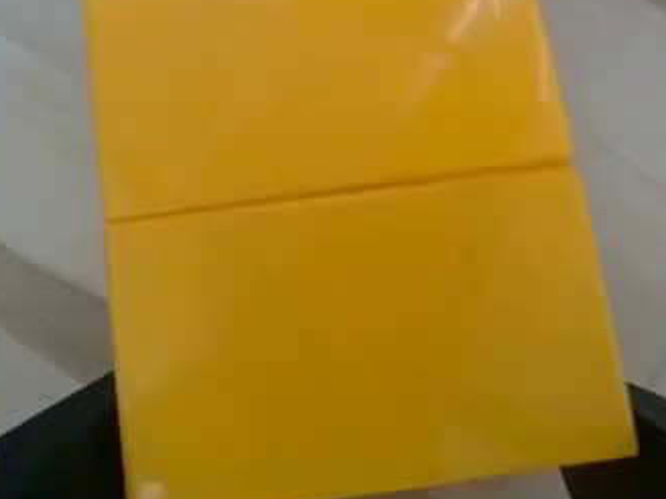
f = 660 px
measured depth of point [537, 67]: 9 centimetres
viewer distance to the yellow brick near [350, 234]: 8 centimetres
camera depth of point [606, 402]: 8 centimetres
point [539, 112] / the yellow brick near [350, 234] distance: 3 centimetres
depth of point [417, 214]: 8 centimetres
